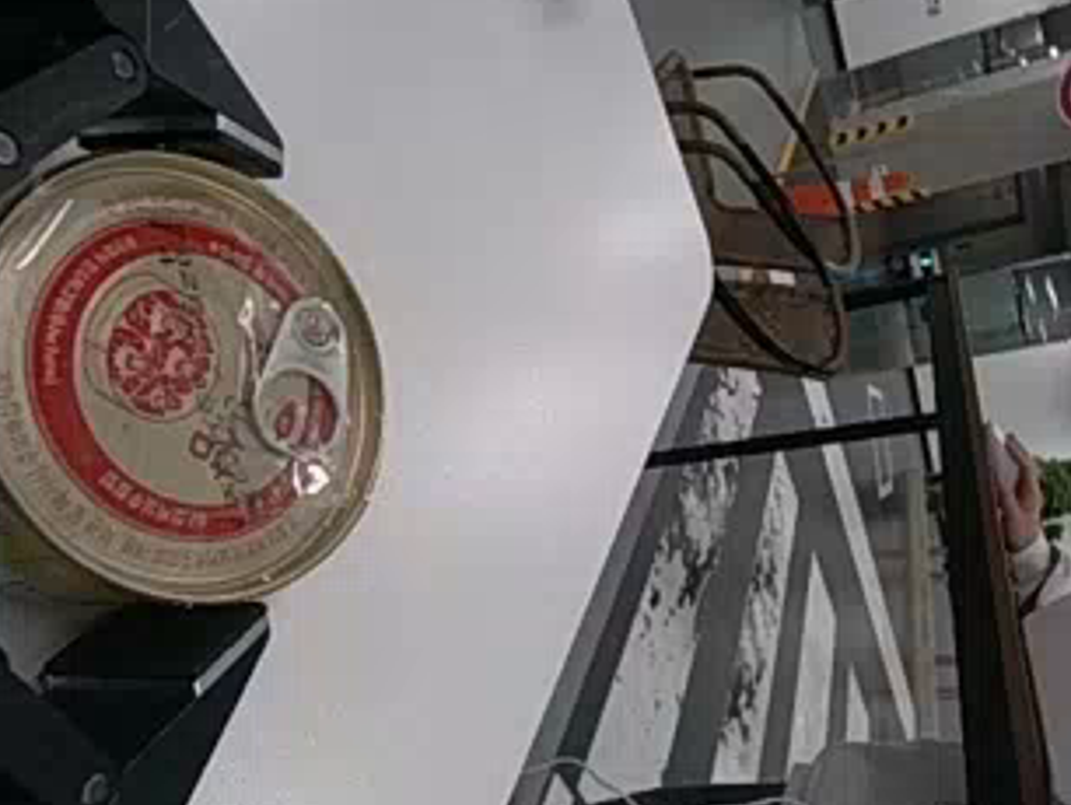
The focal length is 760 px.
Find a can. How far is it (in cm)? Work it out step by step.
Pixel: (187, 404)
Edge pixels: (187, 159), (187, 600)
Size in the image = 600 − 159 = 441 px
Actual size ≈ 7.5 cm
Distance = focal length × actual size ÷ size in the image = 760 × 7.5 ÷ 441 = 12.9 cm
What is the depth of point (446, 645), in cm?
21.3
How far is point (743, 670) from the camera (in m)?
2.778
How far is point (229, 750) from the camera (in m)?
0.149
